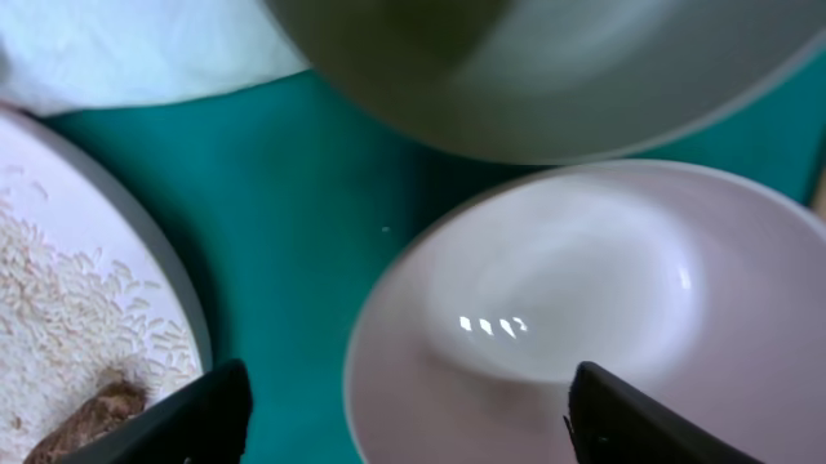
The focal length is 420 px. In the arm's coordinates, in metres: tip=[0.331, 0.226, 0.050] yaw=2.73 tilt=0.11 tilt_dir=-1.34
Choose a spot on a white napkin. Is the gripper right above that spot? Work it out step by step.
White napkin: pixel (96, 53)
Going straight down, the gripper lands at: (419, 288)
Error right in the image ≈ -0.093 m
Error up in the image ≈ 0.073 m
Image right, in the arm's axes = (cos(yaw), sin(yaw)) = (cos(2.73), sin(2.73)) = (-0.916, 0.400)
Image up, in the arm's axes = (-sin(yaw), cos(yaw)) = (-0.400, -0.916)
Move = error right × image right + error up × image up = -0.093 × (-0.916, 0.400) + 0.073 × (-0.400, -0.916) = (0.056, -0.104) m
New position = tip + move = (0.331, 0.226) + (0.056, -0.104) = (0.387, 0.122) m
Length of the move = √(0.056² + (-0.104)²) = 0.118 m
Lined up (within 0.02 m)? 0.118 ≥ 0.02, so no
